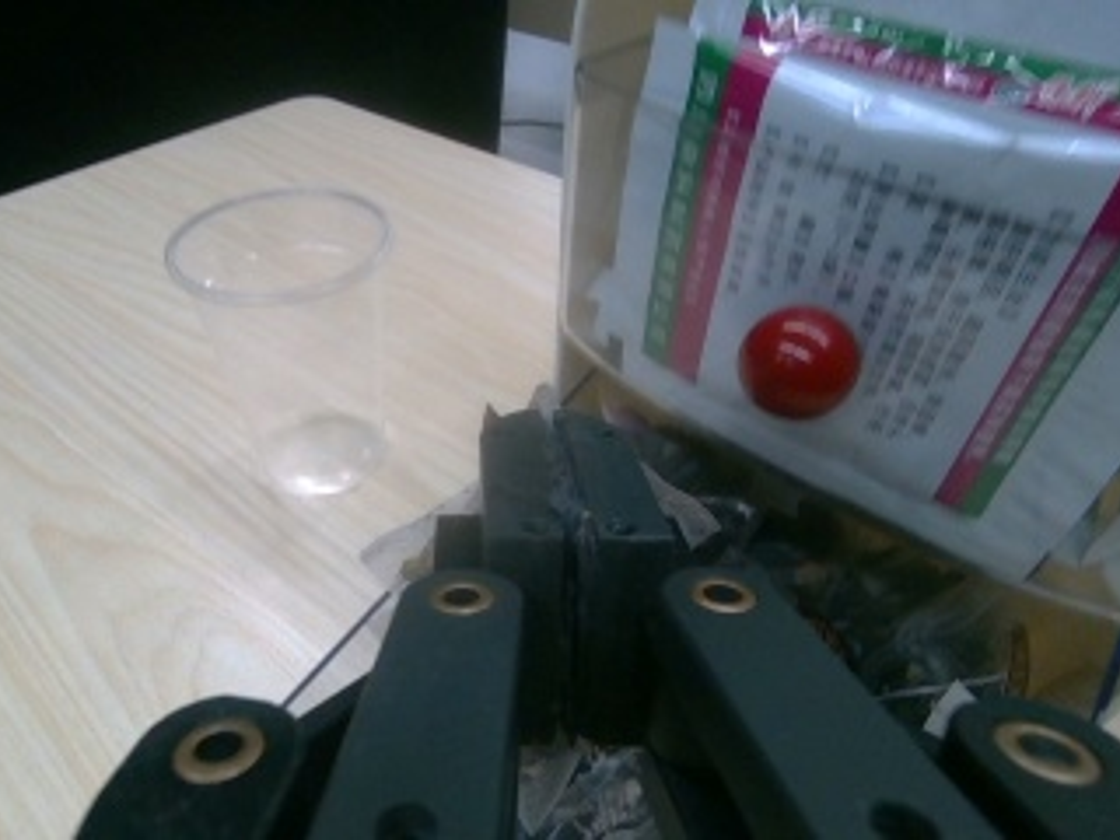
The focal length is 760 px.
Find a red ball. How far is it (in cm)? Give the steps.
Pixel: (799, 362)
Edge pixels: (740, 362), (859, 362)
Apparent span = 859 - 740 = 119 px
Real span ≈ 1.7 cm
Depth = focal length * real span / apparent span = 760 * 1.7 / 119 = 10.9 cm
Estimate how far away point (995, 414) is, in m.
0.11
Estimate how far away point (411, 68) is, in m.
1.14
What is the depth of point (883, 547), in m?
0.17
